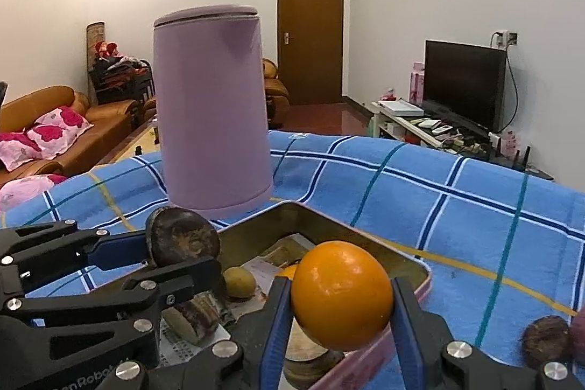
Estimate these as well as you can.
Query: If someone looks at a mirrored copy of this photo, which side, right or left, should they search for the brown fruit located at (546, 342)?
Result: Left.
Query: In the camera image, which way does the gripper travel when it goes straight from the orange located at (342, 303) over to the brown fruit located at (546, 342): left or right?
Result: Right.
